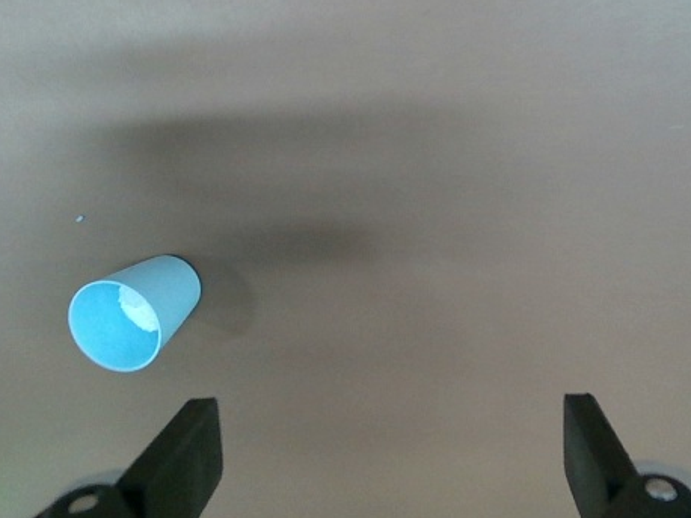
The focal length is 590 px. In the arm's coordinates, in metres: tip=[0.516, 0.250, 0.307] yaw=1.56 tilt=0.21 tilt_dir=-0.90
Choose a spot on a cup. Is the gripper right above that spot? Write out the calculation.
Cup: pixel (125, 314)
Spot straight below the gripper: (479, 169)
Offset right in the picture ~ -0.302 m
Offset up in the picture ~ -0.127 m
Picture right, in the arm's axes = (cos(yaw), sin(yaw)) = (cos(1.56), sin(1.56)) = (0.011, 1.000)
Picture up, in the arm's axes = (-sin(yaw), cos(yaw)) = (-1.000, 0.011)
Move = offset right * picture right + offset up * picture up = -0.302 * (0.011, 1.000) + (-0.127) * (-1.000, 0.011) = (0.124, -0.303) m
New position = tip + move = (0.516, 0.250) + (0.124, -0.303) = (0.640, -0.053) m
Distance to move = sqrt(0.124**2 + (-0.303)**2) = 0.327 m
Lined up (within 0.02 m)? 0.327 >= 0.02, so no
